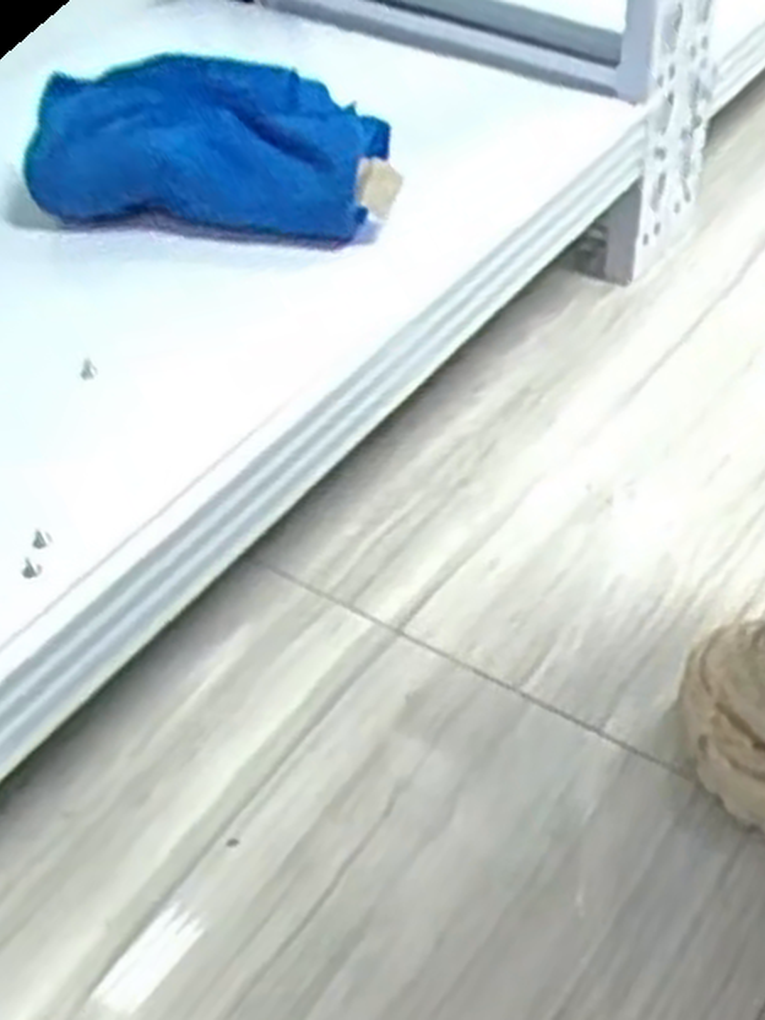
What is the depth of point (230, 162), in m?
0.667
